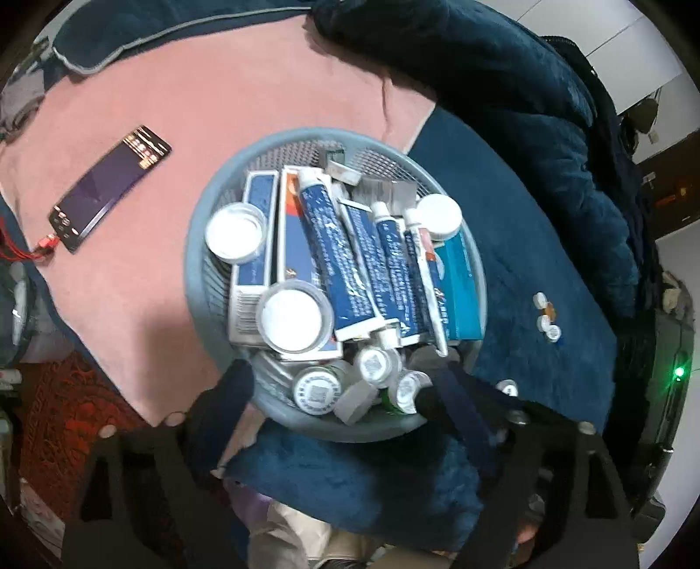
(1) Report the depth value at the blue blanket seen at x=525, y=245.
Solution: About 439 millimeters.
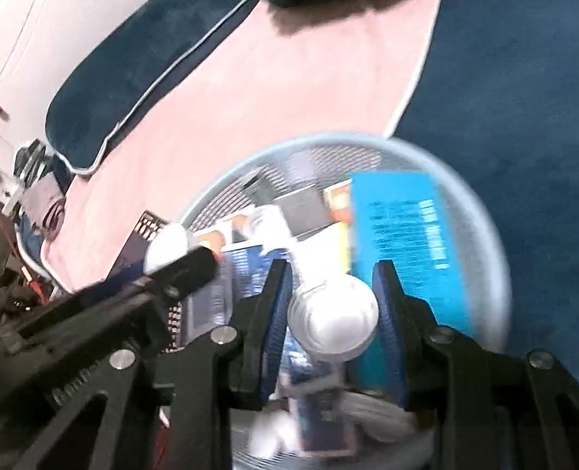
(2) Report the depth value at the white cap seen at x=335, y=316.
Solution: About 111 millimeters.
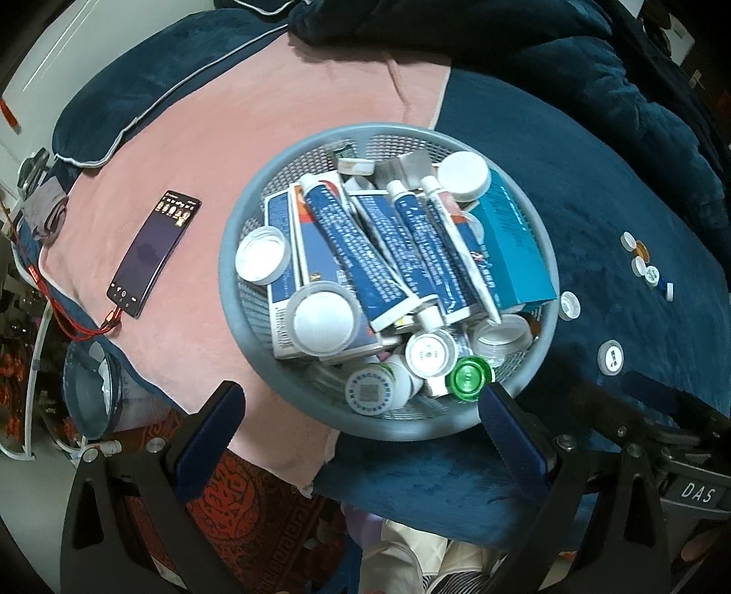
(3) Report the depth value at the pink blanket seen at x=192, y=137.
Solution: About 303 millimeters.
